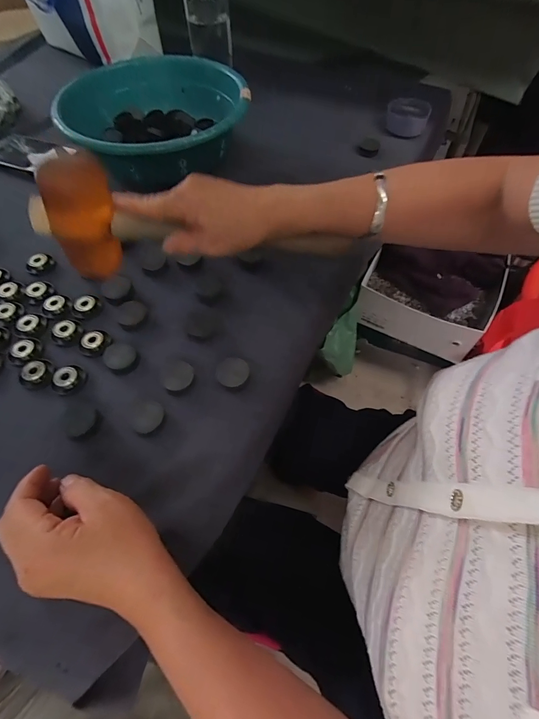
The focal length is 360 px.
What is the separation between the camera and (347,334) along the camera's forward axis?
0.84 meters

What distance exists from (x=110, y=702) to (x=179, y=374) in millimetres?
253

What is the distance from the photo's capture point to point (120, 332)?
1.271 feet

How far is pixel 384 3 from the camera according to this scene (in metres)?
0.59

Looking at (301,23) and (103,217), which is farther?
(301,23)

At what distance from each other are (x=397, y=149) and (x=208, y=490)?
595 mm

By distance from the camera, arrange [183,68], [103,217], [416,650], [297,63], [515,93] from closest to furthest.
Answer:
[416,650], [103,217], [183,68], [515,93], [297,63]

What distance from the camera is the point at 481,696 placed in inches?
6.10

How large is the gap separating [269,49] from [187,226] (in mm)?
802

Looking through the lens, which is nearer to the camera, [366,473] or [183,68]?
[366,473]

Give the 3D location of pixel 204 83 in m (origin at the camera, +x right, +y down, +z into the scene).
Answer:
(-0.104, -0.444, 0.578)

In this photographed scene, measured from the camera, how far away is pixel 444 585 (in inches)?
7.63

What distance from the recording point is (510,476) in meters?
0.18

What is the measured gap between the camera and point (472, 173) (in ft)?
0.99

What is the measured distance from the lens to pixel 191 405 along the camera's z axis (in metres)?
0.34

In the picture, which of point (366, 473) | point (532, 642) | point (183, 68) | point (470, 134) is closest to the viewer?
point (532, 642)

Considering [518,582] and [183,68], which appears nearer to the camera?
[518,582]

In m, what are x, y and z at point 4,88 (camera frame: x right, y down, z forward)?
(-0.472, -0.482, 0.640)

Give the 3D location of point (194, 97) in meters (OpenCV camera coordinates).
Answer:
(-0.125, -0.436, 0.600)

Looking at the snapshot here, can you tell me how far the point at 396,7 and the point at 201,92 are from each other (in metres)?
0.35

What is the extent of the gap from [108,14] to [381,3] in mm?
503

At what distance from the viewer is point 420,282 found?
2.571 ft

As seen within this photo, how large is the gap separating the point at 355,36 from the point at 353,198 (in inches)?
24.93
